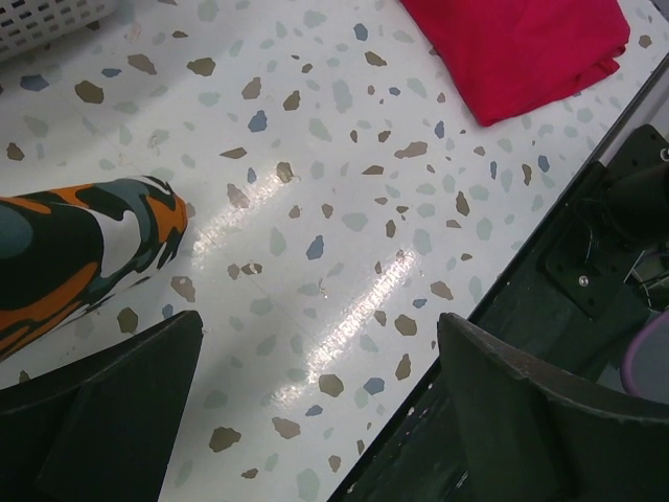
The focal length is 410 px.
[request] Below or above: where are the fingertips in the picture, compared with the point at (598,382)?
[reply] The fingertips appear above the point at (598,382) in the picture.
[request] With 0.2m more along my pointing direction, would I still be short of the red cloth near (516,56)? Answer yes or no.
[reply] Yes
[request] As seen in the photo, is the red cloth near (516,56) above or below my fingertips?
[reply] In the photo, the red cloth near (516,56) is above the fingertips.
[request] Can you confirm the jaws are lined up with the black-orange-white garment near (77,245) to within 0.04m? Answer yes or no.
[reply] No
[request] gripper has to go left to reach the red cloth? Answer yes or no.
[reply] No
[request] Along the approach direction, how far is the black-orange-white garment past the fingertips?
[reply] Estimated 0.008m.
